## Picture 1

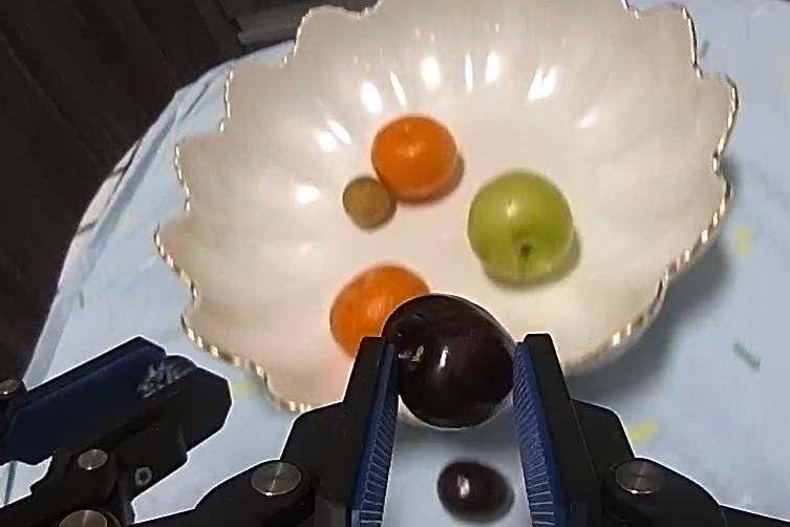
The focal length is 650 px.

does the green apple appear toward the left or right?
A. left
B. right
B
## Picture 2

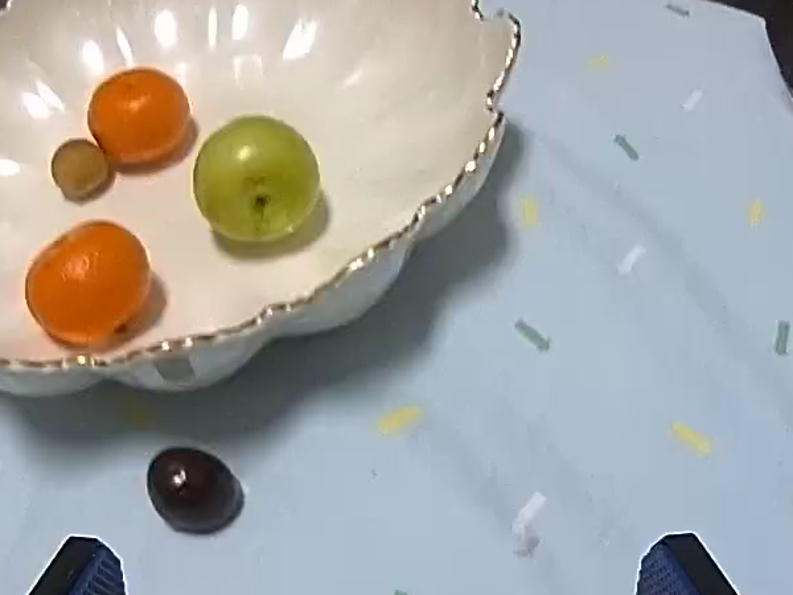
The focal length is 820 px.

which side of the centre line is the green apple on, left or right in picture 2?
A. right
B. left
B
